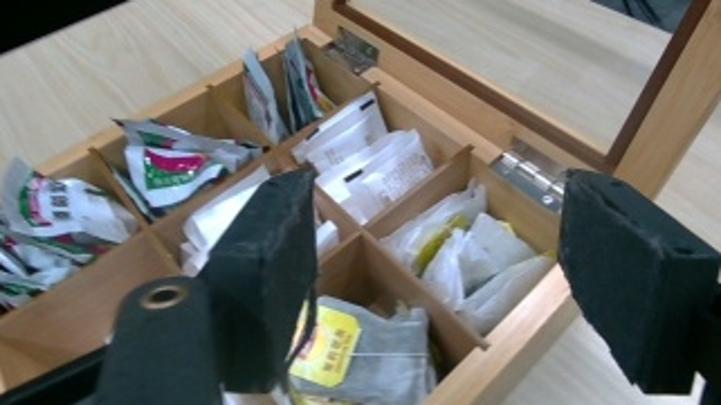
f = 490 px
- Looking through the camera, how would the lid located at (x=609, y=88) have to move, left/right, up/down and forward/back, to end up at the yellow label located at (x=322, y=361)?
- Left: 0.118 m, down: 0.109 m and back: 0.013 m.
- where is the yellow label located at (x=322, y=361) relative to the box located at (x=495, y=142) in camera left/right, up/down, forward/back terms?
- Left: 0.078 m, down: 0.088 m and back: 0.050 m.
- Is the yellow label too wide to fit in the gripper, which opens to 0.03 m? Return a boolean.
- False
